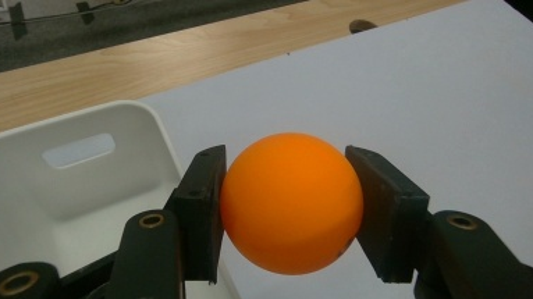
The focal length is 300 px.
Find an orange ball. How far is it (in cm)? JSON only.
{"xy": [292, 196], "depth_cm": 7.8}
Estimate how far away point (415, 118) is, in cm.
33.3
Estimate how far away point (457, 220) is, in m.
0.071
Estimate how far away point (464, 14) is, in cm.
44.0
